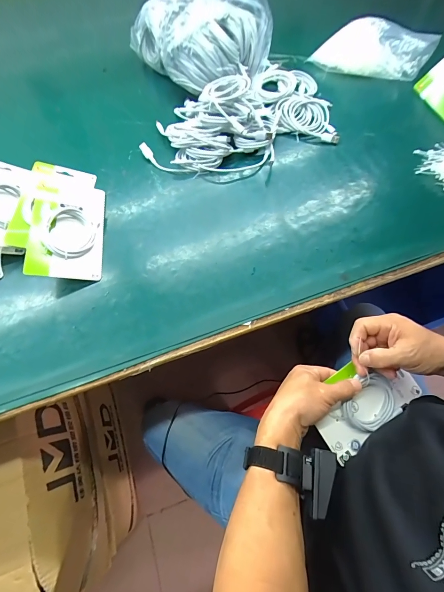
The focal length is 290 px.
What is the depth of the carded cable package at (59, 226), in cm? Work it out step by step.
Edges: (63, 180), (63, 279)
Physical size ≈ 15.7 cm
Size in the image = 279 - 180 = 99 px
Distance = focal length × physical size / size in the image = 290 × 15.7 / 99 = 46.0 cm
